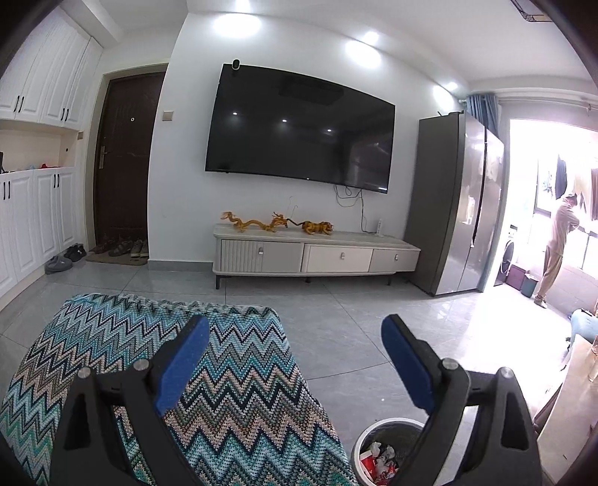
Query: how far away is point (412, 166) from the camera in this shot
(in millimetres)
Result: 2010 mm or so.
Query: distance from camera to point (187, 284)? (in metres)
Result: Looks like 1.554 m.
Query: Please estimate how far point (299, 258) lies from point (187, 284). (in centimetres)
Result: About 85.4 cm, straight-line.
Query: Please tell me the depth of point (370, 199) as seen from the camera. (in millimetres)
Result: I'd say 1996 mm.
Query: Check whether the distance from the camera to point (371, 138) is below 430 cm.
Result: Yes
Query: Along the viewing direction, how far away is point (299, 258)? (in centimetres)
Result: It's 166.1 cm away.
